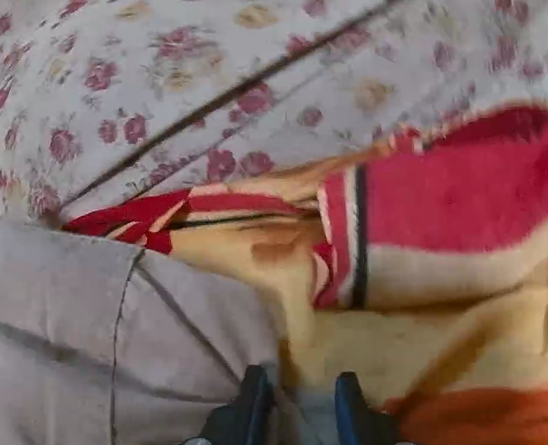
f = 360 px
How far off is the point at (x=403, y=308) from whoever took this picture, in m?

Estimated at 0.141 meters.

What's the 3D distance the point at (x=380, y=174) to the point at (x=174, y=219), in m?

0.132 meters or so.

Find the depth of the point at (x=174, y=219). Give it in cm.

23.2 centimeters.

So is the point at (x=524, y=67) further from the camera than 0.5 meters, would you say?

Nope

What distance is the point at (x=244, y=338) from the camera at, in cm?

Roughly 11.8 centimeters.

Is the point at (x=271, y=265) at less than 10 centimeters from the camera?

Nope

